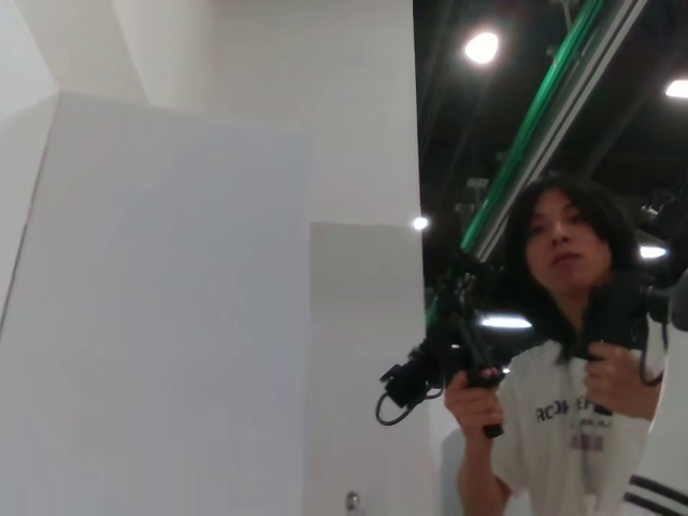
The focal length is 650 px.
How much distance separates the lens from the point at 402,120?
6.750 ft

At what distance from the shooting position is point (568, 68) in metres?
2.940

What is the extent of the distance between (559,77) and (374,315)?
1830 millimetres

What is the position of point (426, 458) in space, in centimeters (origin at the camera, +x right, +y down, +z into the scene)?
(22.1, 49.1, 163.2)

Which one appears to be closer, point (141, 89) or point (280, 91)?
point (141, 89)

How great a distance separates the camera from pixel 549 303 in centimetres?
123.5

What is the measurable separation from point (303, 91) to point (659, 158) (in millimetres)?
3046

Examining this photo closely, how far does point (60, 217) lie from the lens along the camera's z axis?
0.873 meters

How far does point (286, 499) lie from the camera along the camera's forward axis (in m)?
0.774

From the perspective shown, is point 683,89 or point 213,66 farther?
point 683,89

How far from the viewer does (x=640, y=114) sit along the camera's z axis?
3800mm

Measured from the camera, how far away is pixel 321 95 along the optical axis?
6.846 ft

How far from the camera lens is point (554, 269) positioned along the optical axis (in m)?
1.180

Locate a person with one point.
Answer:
[570,355]

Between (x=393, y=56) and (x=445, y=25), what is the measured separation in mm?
1123

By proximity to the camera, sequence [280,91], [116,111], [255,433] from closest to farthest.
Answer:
[255,433] → [116,111] → [280,91]

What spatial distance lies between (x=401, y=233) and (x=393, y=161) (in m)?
0.252

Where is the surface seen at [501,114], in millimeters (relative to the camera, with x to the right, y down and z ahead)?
(957, -854, 3831)
